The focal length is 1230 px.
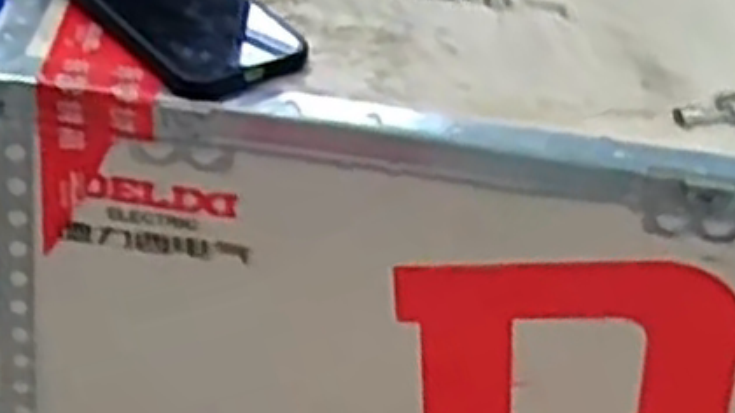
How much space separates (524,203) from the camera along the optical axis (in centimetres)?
62.0

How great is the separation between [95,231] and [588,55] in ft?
0.937

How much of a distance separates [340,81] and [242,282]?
0.119 m

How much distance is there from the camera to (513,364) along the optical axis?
2.220ft

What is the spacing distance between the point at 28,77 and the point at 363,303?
0.208 m

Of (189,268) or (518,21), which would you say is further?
(518,21)

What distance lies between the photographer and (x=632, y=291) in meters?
0.647

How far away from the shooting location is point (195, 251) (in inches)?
25.02

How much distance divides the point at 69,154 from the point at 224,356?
15.0 cm

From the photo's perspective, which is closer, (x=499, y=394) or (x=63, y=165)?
(x=63, y=165)

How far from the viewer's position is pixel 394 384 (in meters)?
0.685

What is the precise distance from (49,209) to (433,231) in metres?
0.197

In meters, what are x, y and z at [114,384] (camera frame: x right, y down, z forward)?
(-0.145, 0.102, 0.694)

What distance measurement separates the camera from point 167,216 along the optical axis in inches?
24.51

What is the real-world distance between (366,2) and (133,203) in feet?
0.594

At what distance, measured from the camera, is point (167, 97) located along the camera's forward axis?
0.590 metres

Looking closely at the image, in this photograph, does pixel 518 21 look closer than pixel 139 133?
No

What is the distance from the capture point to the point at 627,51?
70.4 cm

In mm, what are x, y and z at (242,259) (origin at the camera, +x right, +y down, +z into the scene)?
(-65, 28, 638)

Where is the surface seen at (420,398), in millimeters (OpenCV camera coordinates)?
(30, 108, 690)

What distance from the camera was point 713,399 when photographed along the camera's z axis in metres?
0.682
